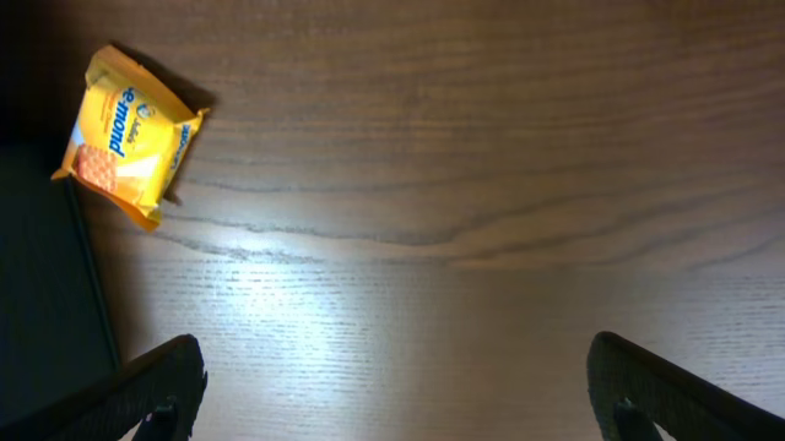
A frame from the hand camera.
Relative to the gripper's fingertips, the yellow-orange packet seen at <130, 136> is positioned 0.135 m to the left, 0.025 m up and 0.131 m forward.
